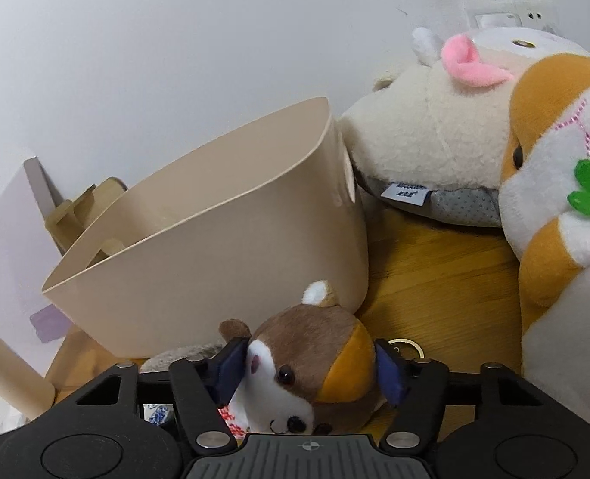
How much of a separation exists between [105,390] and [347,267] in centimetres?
15.0

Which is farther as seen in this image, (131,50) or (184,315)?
(131,50)

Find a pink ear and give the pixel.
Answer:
(461, 60)

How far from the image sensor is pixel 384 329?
0.655ft

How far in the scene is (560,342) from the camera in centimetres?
7.5

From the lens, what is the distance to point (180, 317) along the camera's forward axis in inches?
8.12

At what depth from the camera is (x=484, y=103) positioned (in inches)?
6.06

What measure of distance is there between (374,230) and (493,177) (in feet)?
0.447

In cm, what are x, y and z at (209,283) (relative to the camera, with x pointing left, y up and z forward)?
(4.9, -2.5, 18.0)

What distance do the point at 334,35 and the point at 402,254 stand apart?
320 mm

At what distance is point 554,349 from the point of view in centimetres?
7.7

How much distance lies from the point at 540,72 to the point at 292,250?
14.8cm

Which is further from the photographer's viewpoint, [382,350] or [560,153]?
[382,350]

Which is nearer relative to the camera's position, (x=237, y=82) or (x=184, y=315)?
(x=184, y=315)

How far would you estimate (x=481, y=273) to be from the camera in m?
0.197

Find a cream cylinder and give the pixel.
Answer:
(1, 371)

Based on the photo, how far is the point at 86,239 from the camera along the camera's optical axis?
32.2 centimetres

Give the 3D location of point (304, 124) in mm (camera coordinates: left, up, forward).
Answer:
(-9, 117, 311)

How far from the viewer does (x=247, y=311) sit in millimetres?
194
